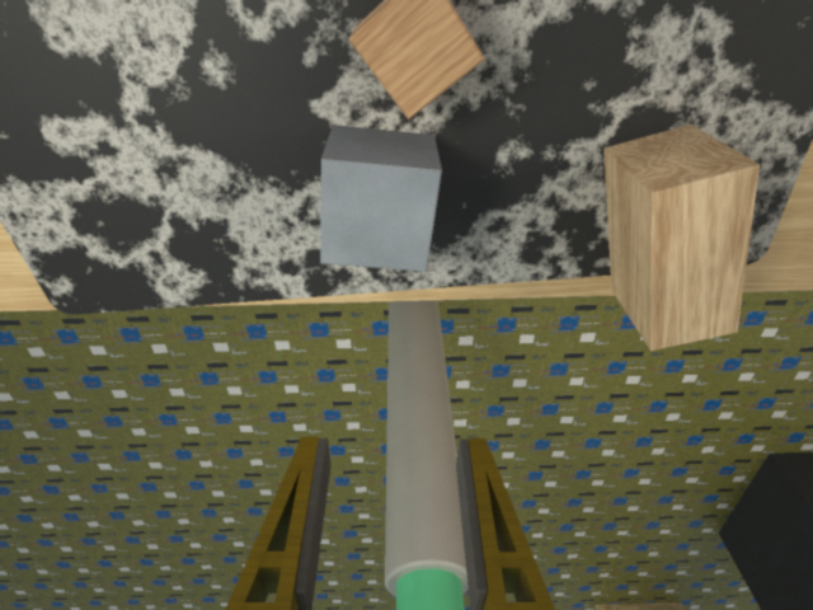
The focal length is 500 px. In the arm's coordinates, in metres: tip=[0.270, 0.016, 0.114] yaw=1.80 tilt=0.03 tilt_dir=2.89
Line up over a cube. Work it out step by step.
Cube: pixel (379, 197)
Going straight down, the gripper lands at: (393, 183)
Error right in the picture ≈ -0.007 m
Error up in the picture ≈ -0.008 m
Picture right, in the arm's axes = (cos(yaw), sin(yaw)) = (cos(1.80), sin(1.80)) = (-0.227, 0.974)
Picture up, in the arm's axes = (-sin(yaw), cos(yaw)) = (-0.974, -0.227)
Move = error right · picture right + error up · picture up = -0.007 · (-0.227, 0.974) + (-0.008) · (-0.974, -0.227) = (0.009, -0.005) m
Target = tip + move = (0.270, 0.016) + (0.009, -0.005) = (0.279, 0.011) m
Distance to move = √(0.009² + (-0.005)²) = 0.010 m
Already lined up (within 0.02 m)? 0.010 < 0.02, so yes
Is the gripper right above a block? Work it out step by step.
Block: pixel (416, 50)
Going straight down, the gripper lands at: (393, 183)
Error right in the picture ≈ 0.009 m
Error up in the picture ≈ 0.051 m
Picture right, in the arm's axes = (cos(yaw), sin(yaw)) = (cos(1.80), sin(1.80)) = (-0.227, 0.974)
Picture up, in the arm's axes = (-sin(yaw), cos(yaw)) = (-0.974, -0.227)
Move = error right · picture right + error up · picture up = 0.009 · (-0.227, 0.974) + 0.051 · (-0.974, -0.227) = (-0.052, -0.003) m
Target = tip + move = (0.270, 0.016) + (-0.052, -0.003) = (0.218, 0.013) m
Distance to move = √((-0.052)² + (-0.003)²) = 0.052 m
Lined up (within 0.02 m)? 0.052 ≥ 0.02, so no
